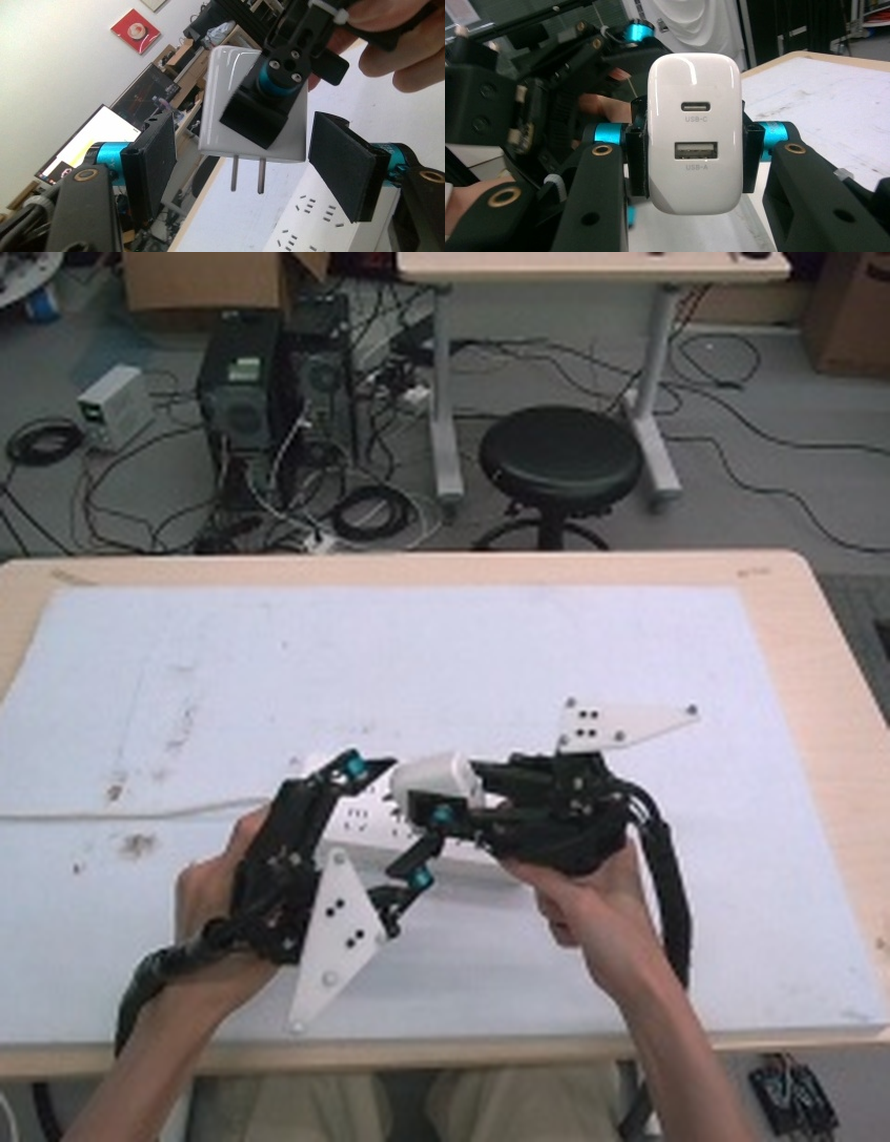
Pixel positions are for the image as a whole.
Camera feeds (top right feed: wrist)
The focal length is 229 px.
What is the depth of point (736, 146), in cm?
8.5
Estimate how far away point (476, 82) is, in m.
0.12
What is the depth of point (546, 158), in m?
0.14
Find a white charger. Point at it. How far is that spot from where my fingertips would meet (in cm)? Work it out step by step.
Where the fingertips would meet: at (685, 139), depth: about 11.2 cm
White charger: at (695, 131), depth: about 8.5 cm
Forward = object depth - fingertip depth = 8.5 - 11.2 = -2.7 cm
Right of the fingertips: about 0.2 cm
Down from the fingertips: about -0.4 cm
Total distance = sqrt(forward^2 + right^2 + down^2) = sqrt((-2.7)^2 + 0.2^2 + (-0.4)^2) = 2.7 cm
